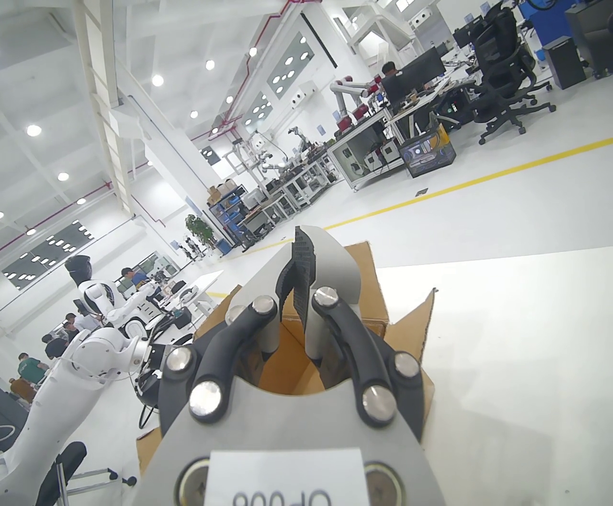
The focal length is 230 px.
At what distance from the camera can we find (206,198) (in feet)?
21.264

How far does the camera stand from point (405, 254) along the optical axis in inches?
69.43

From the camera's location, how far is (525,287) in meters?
0.383

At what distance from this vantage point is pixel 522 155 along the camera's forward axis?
68.60 inches

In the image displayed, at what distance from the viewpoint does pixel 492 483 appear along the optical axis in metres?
0.231

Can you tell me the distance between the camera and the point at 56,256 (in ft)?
20.490

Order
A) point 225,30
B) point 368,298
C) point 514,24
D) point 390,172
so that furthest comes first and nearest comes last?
point 225,30 → point 390,172 → point 514,24 → point 368,298

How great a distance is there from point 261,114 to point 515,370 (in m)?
8.566

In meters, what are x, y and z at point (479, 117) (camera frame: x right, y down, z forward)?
(2.088, -1.476, 2.423)

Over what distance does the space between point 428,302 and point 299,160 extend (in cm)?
600.6

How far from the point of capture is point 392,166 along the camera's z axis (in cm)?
335.3

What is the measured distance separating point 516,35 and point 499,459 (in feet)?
10.980

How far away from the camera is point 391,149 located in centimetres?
328.3

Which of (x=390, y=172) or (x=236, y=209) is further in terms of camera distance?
(x=236, y=209)

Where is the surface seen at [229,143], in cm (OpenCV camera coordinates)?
(-226.0, -348.7, 773.7)

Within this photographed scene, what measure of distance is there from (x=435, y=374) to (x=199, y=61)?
8.022 m

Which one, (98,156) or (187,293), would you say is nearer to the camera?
(187,293)
